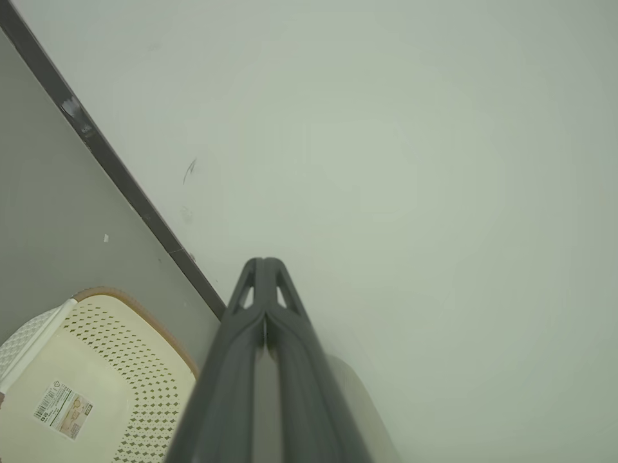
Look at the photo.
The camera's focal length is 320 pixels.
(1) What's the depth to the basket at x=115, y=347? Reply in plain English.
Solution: The basket at x=115, y=347 is at a depth of 44.9 cm.
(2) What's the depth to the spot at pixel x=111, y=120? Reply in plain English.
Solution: The spot at pixel x=111, y=120 is at a depth of 51.9 cm.
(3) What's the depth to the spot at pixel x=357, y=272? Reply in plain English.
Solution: The spot at pixel x=357, y=272 is at a depth of 67.4 cm.
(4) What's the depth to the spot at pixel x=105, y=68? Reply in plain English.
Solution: The spot at pixel x=105, y=68 is at a depth of 46.8 cm.
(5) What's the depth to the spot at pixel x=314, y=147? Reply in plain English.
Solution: The spot at pixel x=314, y=147 is at a depth of 52.6 cm.
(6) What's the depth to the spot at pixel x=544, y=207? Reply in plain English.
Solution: The spot at pixel x=544, y=207 is at a depth of 55.5 cm.
